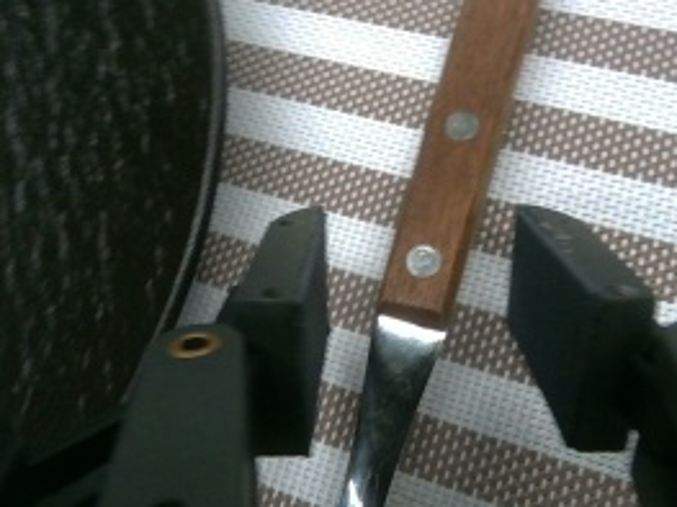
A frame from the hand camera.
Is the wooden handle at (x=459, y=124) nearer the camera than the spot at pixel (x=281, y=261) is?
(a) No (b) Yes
a

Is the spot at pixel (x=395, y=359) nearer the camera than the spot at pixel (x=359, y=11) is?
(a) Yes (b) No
a

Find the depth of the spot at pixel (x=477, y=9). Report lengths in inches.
4 inches.

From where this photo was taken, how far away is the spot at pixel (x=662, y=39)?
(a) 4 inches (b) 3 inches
a

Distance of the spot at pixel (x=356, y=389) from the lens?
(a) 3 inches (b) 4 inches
b

